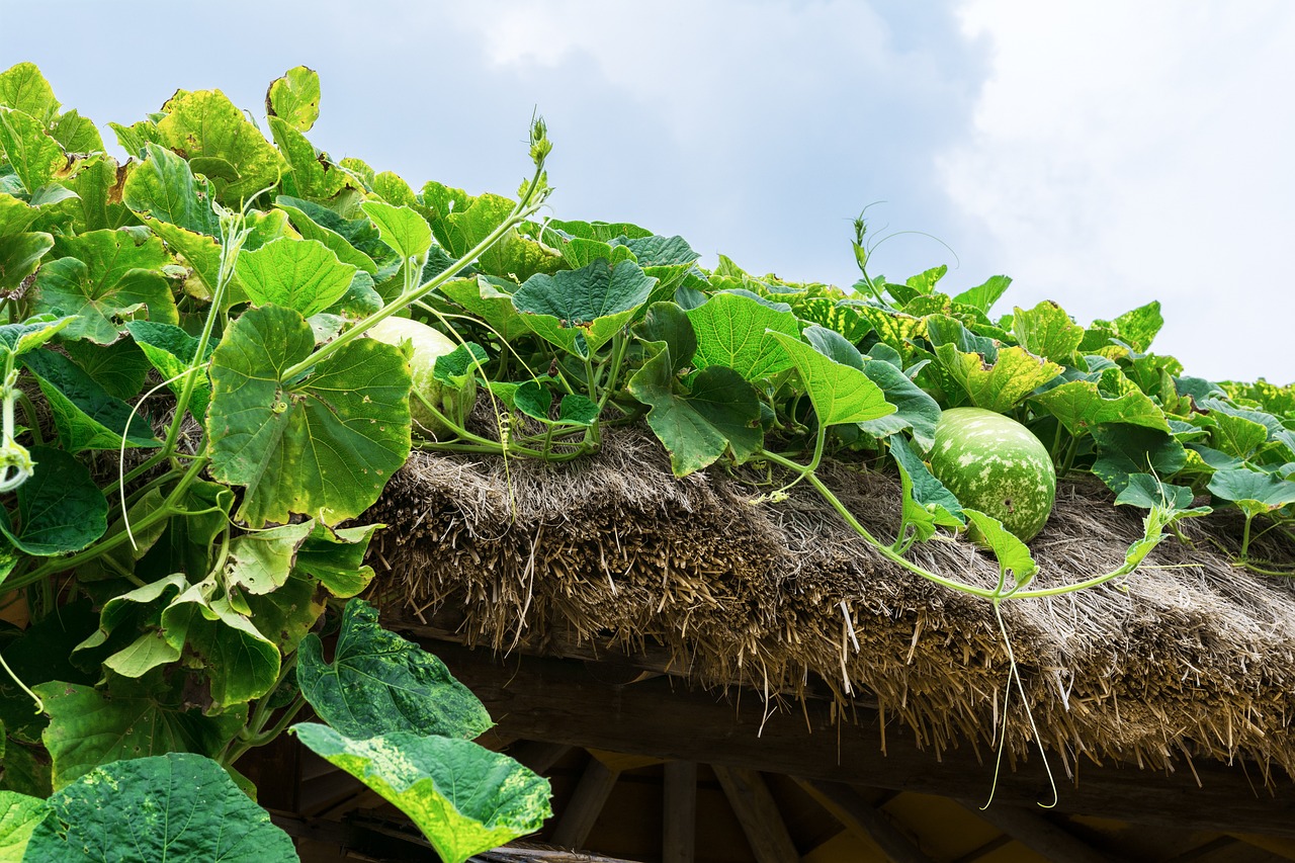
So how long's the melon on vine at pixel column 995, row 468?
=> 23.0 centimetres
Do you know how wide the green stalk at pixel column 426, row 287 is?
=> 1.1 centimetres
From this vantage point, how far off is the green stalk at pixel column 426, row 287?
=> 119.5 centimetres
